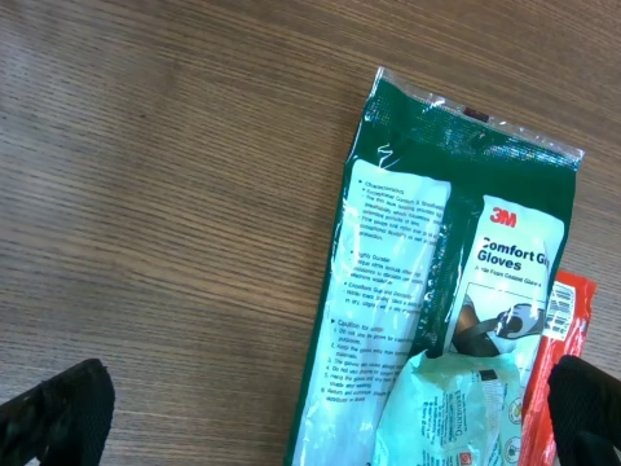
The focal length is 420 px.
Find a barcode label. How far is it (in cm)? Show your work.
Pixel: (562, 295)
Edges: (555, 338), (564, 285)
Size in pixels = √((564 - 555)² + (338 - 285)²) = 54 px
Physical size ≈ 3.0 cm
Distance = focal length × physical size / size in pixels = 420 × 3.0 / 54 = 23.3 cm
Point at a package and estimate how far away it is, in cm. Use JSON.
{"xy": [458, 192], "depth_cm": 21.2}
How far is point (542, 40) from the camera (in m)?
0.241
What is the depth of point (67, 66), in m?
0.178
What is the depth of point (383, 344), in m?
0.202
